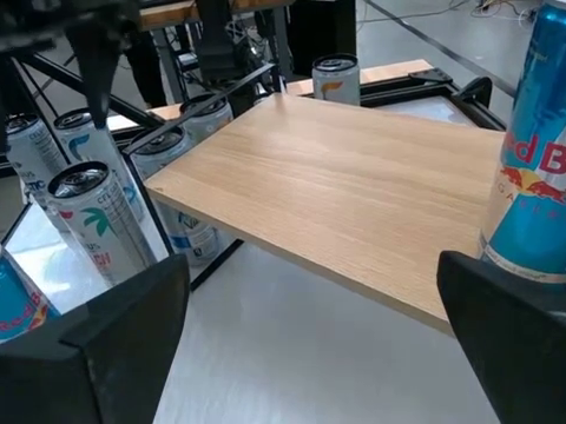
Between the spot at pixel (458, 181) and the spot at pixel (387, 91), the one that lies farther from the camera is the spot at pixel (387, 91).
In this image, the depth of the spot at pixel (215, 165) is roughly 13.3 inches.
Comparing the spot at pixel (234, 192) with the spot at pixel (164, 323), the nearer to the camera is the spot at pixel (164, 323).
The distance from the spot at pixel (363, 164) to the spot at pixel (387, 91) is 18.3 inches.
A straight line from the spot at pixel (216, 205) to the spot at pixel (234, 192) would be 0.7 inches long.
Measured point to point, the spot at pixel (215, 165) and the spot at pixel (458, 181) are 7.7 inches apart.
